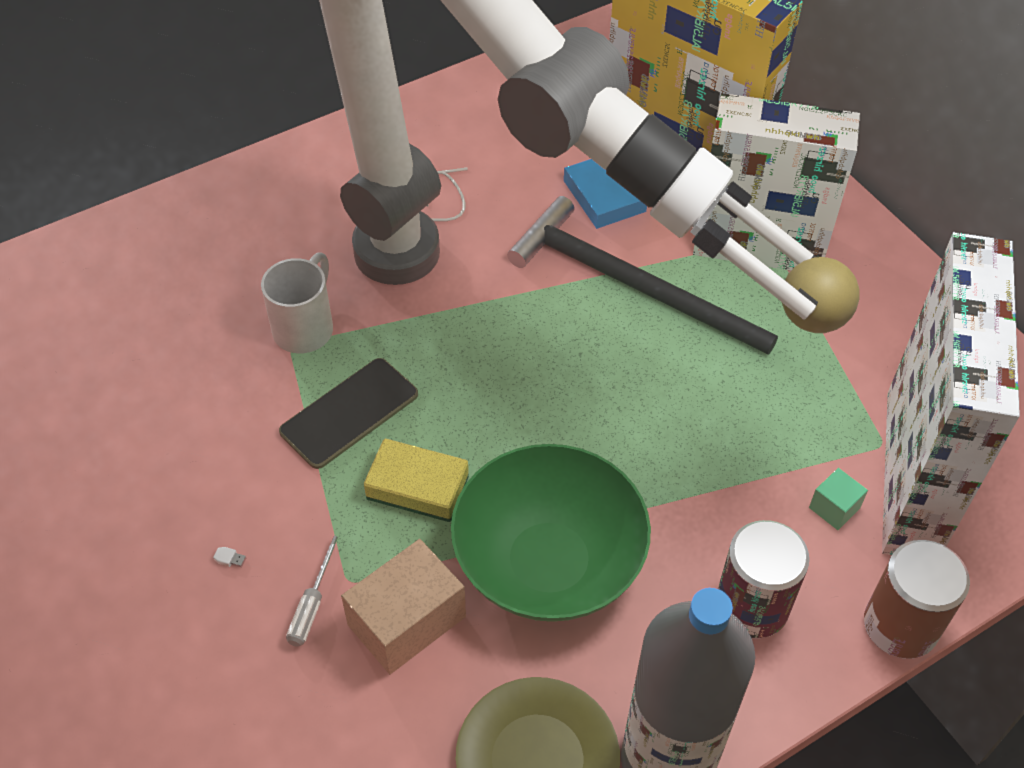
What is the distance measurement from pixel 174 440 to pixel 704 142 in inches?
27.83

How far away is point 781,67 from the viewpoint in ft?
4.704

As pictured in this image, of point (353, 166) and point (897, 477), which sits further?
point (353, 166)

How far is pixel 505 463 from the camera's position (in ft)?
4.318

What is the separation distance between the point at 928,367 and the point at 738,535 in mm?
249

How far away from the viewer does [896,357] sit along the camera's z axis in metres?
1.469

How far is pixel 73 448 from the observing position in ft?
4.561

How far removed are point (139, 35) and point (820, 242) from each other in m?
2.130

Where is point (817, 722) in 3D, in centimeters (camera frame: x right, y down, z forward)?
(28.9, 32.0, 121.0)

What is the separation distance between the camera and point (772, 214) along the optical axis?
1480 mm

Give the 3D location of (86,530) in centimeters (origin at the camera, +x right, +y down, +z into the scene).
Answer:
(-44.2, 15.2, 133.0)

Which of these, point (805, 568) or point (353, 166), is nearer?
point (805, 568)

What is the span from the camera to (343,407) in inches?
55.65

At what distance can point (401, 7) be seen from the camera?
3.149 m

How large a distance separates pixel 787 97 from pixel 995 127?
36.0 cm

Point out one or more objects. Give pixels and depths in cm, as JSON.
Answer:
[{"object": "can", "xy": [916, 598], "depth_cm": 116.5}, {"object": "mug", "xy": [303, 318], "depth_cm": 142.1}]

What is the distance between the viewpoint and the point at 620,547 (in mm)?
1296

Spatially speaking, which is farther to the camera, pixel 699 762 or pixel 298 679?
pixel 298 679
